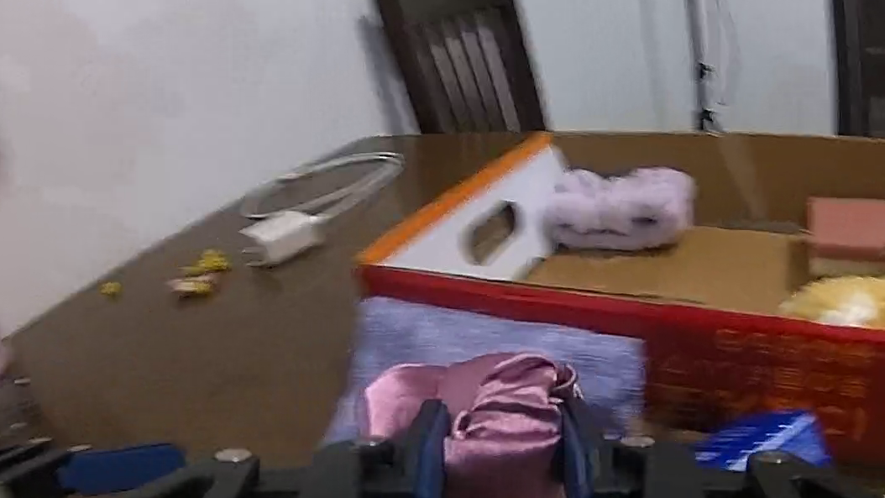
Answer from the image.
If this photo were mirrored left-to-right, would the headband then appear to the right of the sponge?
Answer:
Yes.
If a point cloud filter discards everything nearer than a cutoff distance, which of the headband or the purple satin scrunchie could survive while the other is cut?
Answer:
The headband.
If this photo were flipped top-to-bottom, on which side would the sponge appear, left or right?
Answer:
Right.
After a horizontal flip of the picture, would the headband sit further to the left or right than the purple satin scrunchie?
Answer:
Left.
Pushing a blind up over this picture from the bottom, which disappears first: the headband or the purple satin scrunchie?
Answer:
The purple satin scrunchie.
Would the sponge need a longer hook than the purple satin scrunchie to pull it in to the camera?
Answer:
Yes.
